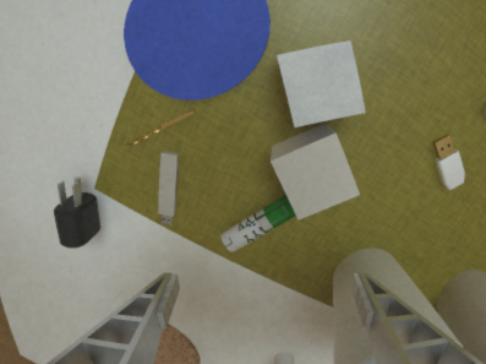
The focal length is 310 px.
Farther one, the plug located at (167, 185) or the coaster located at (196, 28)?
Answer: the plug
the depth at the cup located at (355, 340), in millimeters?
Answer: 128mm
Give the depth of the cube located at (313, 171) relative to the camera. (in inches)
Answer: 5.9in
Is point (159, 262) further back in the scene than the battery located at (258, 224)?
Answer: yep
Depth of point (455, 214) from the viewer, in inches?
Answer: 7.2in
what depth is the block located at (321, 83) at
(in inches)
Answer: 5.4in
